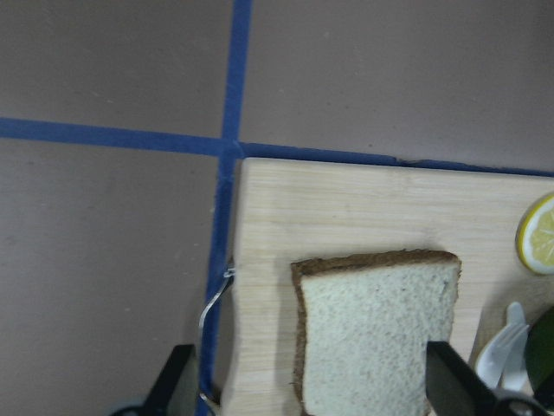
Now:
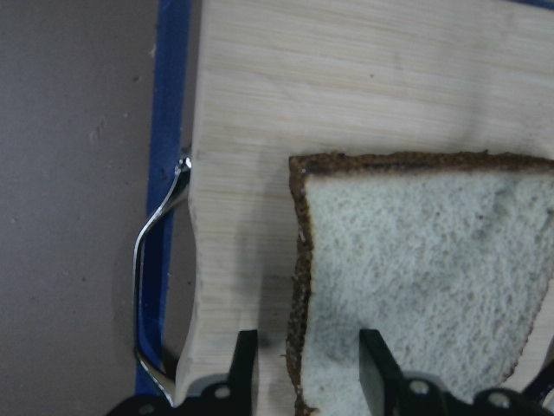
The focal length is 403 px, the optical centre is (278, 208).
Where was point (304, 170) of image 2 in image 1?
[300, 273]
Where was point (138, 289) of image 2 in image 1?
[199, 345]
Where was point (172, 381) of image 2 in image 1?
[218, 406]
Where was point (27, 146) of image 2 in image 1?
[138, 266]
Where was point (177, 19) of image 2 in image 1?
[225, 192]
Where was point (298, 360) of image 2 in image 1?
[301, 384]
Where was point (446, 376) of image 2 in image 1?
[396, 390]
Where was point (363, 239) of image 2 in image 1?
[335, 308]
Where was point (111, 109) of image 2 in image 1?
[187, 241]
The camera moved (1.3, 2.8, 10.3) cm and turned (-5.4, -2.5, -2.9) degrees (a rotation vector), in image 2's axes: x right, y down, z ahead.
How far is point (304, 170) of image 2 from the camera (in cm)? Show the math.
In image 1: (300, 273)
Lens distortion: small
Corrected for the turn = (300, 273) rotated by (5.4, 2.5, 2.9) degrees = (315, 236)
Parallax in y = 236 - 170 = 66 px
Pixels from centre = 236 - 208 = 28 px
Depth = (focal length * move down - pixels from centre * move ahead) / parallax = (403 * 2.8 - 28 * 10.3) / 66 = (1128.4 - 288.4) / 66 = 840 / 66 = 12.7 cm
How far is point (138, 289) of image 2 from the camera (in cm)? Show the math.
In image 1: (199, 345)
Lens distortion: small
Corrected for the turn = (199, 345) rotated by (5.4, 2.5, 2.9) degrees = (213, 299)
Parallax in x = 213 - 138 = 75 px
Pixels from centre = 213 - 278 = -65 px
Depth = (focal length * move right - pixels from centre * move ahead) / parallax = (403 * 1.3 - (-65) * 10.3) / 75 = (523.9 - (-669.5)) / 75 = 1193.4 / 75 = 15.9 cm
